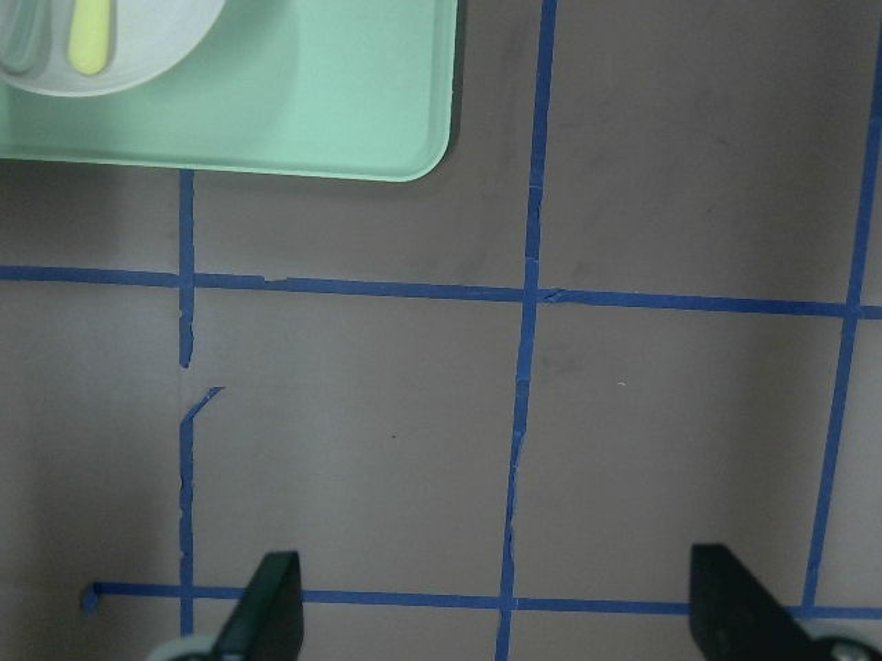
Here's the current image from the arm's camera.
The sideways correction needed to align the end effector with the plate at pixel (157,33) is 204 mm left.
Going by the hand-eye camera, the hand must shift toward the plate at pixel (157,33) up.
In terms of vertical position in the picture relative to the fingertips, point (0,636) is further down.
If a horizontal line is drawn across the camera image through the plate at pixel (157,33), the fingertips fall below it.
